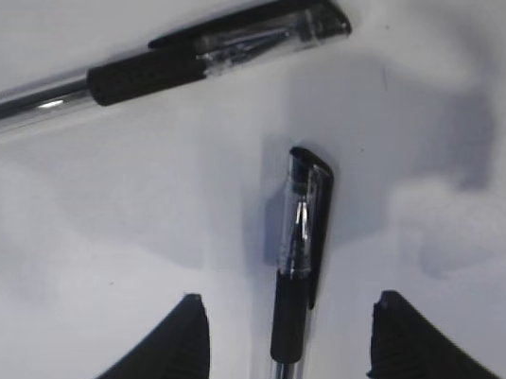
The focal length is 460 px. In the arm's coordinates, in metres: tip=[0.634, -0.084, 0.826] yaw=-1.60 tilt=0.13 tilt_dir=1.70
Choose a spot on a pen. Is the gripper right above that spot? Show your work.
Pen: pixel (299, 256)
Going straight down, the gripper lands at: (293, 267)
Error right in the image ≈ 0.001 m
Error up in the image ≈ 0.003 m
Image right, in the arm's axes = (cos(yaw), sin(yaw)) = (cos(-1.60), sin(-1.60)) = (-0.029, -1.000)
Image up, in the arm's axes = (-sin(yaw), cos(yaw)) = (1.000, -0.029)
Move = error right × image right + error up × image up = 0.001 × (-0.029, -1.000) + 0.003 × (1.000, -0.029) = (0.003, -0.001) m
New position = tip + move = (0.634, -0.084) + (0.003, -0.001) = (0.637, -0.085) m
Distance to move = √(0.003² + (-0.001)²) = 0.003 m
Lined up (within 0.02 m)? 0.003 < 0.02, so yes
